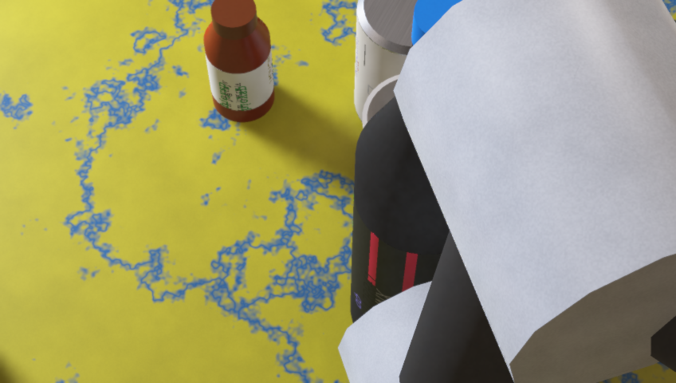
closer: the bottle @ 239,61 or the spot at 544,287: spot at 544,287
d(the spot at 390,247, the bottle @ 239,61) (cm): 21.7
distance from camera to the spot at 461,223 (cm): 31.5
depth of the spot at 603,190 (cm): 28.1
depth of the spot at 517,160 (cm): 29.5
